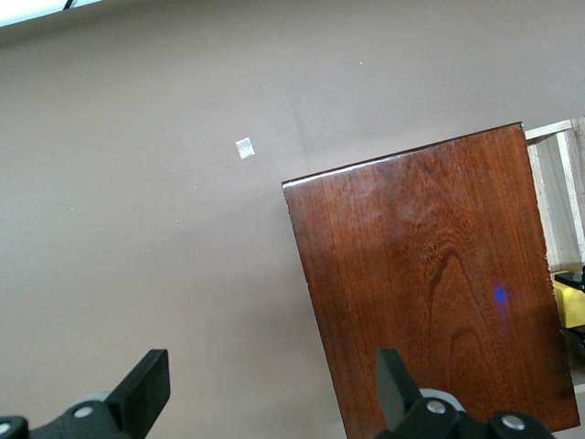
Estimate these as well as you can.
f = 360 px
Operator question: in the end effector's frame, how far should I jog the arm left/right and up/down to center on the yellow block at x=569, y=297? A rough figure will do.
The gripper should go 32 cm right and 4 cm down.

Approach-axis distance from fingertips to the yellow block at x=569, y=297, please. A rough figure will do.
Looks like 23 cm.

